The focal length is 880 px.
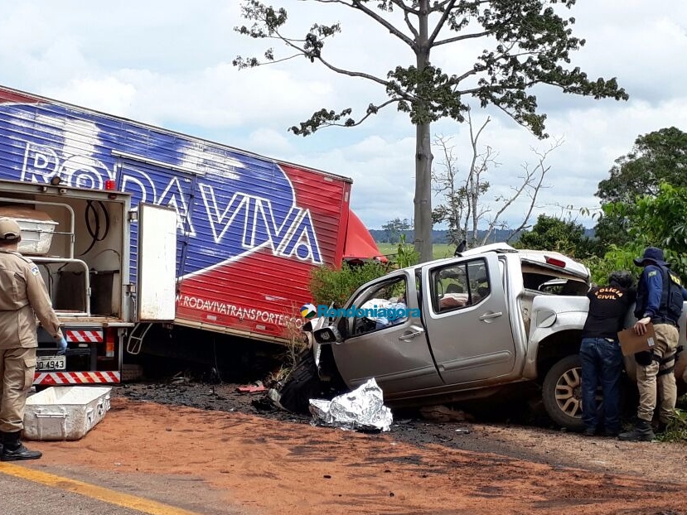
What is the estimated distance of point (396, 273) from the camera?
9447mm

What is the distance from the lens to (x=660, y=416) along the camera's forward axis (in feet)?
26.8

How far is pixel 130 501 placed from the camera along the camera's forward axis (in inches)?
209

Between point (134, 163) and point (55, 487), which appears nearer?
point (55, 487)

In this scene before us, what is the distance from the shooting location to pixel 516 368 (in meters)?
8.42

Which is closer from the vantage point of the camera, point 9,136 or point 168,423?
point 168,423

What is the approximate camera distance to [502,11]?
20.8 meters

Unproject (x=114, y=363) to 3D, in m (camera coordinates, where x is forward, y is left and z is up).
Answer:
(9.61, 2.50, -1.16)

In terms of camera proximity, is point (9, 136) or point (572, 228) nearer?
point (9, 136)

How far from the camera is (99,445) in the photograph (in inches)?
287

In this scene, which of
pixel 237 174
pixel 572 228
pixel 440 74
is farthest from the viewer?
pixel 572 228

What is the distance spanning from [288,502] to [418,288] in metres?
4.11

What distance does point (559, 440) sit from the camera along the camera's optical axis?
7.94 metres

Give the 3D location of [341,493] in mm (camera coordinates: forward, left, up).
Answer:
(5641, 11, -1511)

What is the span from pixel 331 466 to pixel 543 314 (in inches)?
116

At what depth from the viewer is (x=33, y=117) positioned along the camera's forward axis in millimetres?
10990

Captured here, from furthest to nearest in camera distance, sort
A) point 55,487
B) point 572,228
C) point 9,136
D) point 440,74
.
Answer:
point 572,228 → point 440,74 → point 9,136 → point 55,487

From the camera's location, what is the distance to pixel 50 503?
5.19 metres

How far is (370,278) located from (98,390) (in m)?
5.53

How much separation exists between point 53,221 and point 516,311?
5150 mm

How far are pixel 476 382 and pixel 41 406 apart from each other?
4.06 metres

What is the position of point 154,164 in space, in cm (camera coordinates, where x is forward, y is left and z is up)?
(1200, 258, 127)

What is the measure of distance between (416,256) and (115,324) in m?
7.28
